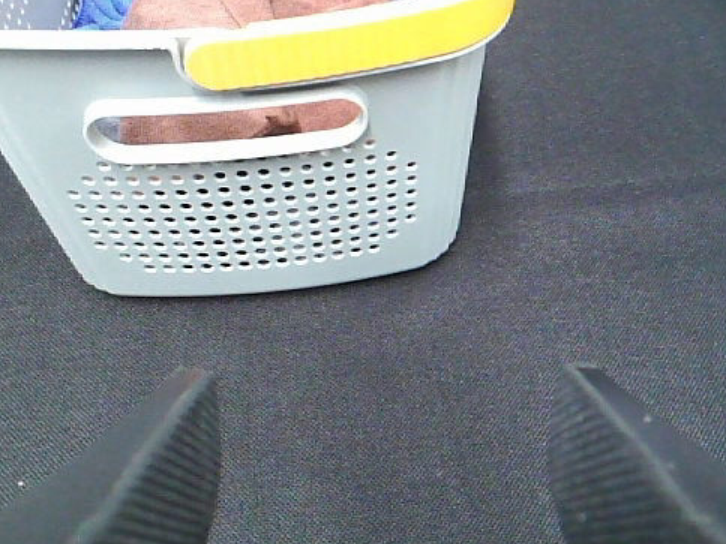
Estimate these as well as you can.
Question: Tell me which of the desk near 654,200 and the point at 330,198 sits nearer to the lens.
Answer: The point at 330,198.

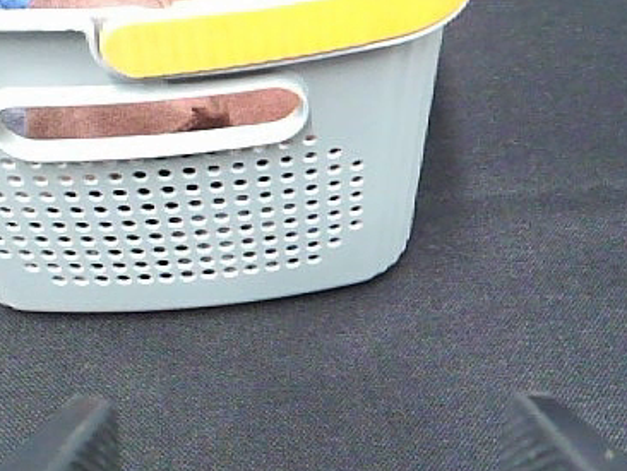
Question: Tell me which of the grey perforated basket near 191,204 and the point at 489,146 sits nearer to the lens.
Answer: The grey perforated basket near 191,204.

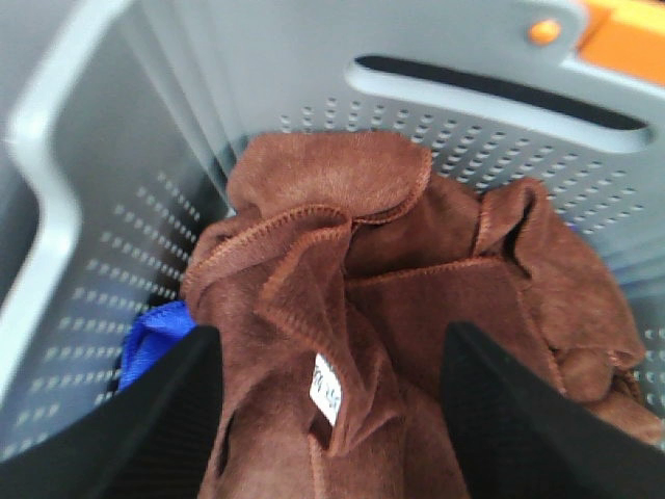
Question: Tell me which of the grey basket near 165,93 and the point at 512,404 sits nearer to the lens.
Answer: The point at 512,404.

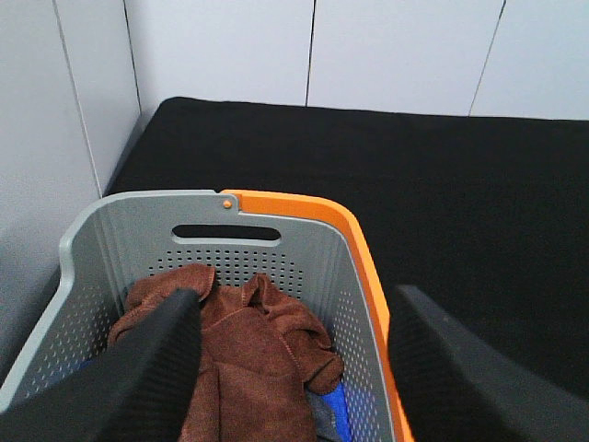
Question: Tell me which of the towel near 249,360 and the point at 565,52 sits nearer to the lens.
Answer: The towel near 249,360.

